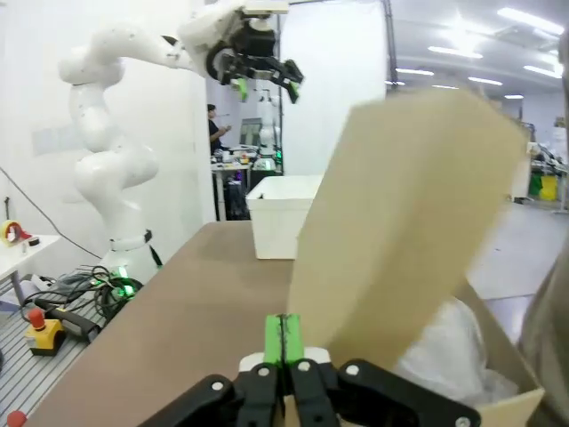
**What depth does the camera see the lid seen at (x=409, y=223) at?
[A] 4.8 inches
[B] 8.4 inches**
A

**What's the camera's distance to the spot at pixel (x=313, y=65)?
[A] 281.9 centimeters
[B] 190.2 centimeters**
A

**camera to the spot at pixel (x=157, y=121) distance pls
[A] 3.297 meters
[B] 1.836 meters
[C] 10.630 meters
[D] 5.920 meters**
B

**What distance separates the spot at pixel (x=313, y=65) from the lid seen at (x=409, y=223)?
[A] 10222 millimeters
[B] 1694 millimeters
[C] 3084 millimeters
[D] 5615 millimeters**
C

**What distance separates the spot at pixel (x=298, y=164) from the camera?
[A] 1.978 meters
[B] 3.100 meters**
B

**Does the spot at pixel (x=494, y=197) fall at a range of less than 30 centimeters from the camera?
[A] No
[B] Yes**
B

